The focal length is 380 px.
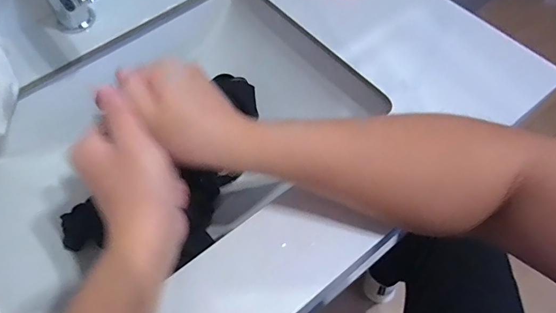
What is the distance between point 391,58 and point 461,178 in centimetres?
21.6

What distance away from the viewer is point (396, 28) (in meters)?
0.508

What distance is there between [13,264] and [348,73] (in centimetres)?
47.6

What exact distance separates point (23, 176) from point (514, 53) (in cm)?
63.9

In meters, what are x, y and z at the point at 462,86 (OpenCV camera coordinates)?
(0.213, -0.081, 0.467)

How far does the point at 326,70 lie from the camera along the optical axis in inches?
19.55

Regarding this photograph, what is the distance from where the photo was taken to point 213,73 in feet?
2.075

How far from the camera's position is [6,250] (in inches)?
17.78

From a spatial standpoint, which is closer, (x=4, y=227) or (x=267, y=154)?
(x=267, y=154)

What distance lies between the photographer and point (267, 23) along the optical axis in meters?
0.541

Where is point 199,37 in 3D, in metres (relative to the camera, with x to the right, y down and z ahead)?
(-0.130, -0.193, 0.623)

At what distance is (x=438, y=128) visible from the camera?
32.4cm

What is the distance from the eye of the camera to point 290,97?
1.846ft

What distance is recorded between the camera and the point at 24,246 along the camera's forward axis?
474mm

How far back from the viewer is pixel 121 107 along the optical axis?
0.926ft

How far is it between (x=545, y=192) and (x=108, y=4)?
0.531 m

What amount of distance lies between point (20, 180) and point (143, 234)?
1.130 ft

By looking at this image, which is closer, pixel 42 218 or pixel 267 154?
pixel 267 154

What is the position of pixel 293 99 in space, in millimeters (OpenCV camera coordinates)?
(21, -82, 560)

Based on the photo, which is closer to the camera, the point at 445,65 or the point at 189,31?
the point at 445,65

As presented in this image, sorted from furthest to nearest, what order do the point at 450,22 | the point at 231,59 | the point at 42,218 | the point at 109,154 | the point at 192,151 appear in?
the point at 231,59, the point at 450,22, the point at 42,218, the point at 192,151, the point at 109,154

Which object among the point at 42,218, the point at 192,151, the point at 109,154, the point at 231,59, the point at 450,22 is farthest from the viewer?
the point at 231,59

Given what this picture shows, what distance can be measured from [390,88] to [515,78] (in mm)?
146
